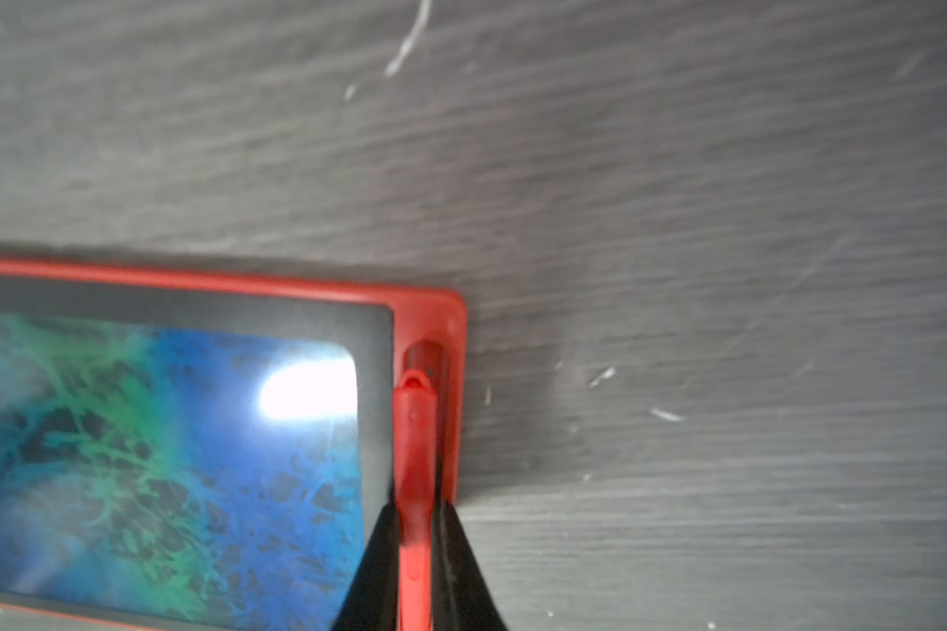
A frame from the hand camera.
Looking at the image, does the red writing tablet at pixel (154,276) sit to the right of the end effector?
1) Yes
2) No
2

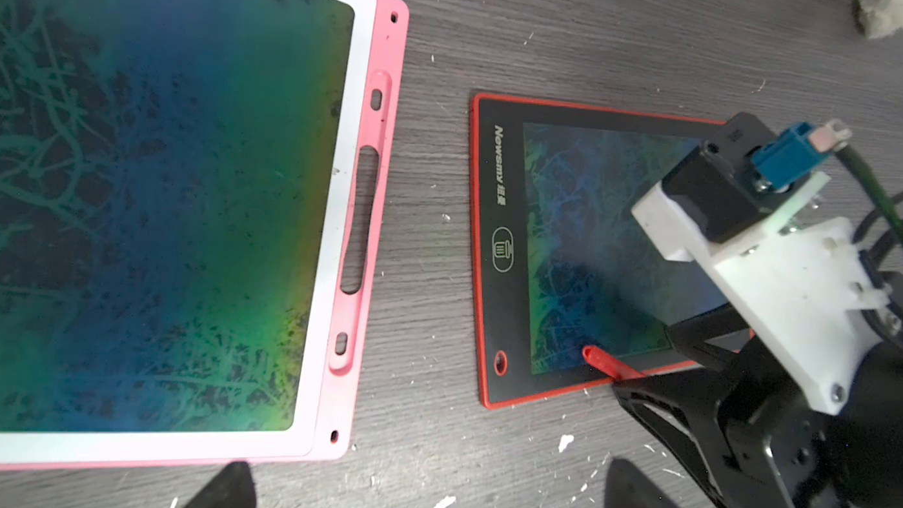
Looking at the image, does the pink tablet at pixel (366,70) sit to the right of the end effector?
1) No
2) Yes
1

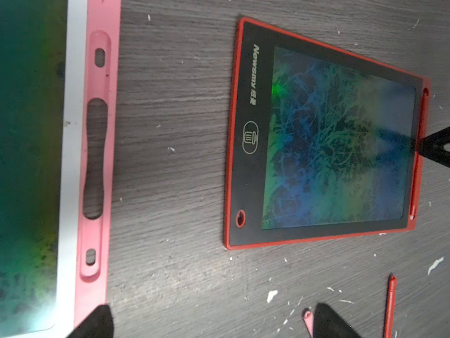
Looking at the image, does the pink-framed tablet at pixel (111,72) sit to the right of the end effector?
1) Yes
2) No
2

